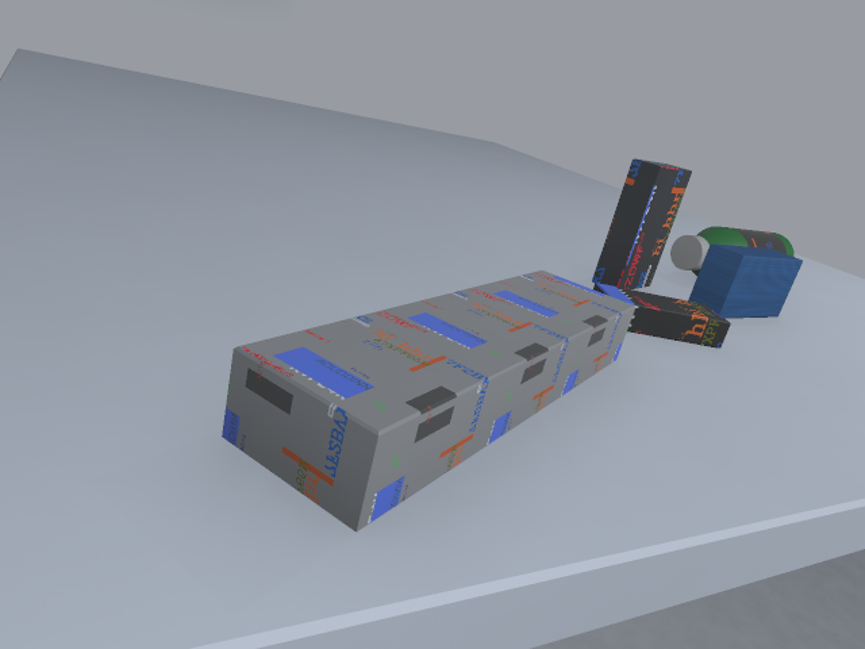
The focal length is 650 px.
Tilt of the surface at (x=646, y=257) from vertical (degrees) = 0
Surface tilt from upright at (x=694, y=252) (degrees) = 0
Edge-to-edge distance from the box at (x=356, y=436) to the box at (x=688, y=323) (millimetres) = 47
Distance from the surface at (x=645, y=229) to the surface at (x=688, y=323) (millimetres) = 99
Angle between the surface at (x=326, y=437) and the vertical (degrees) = 0
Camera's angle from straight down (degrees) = 69
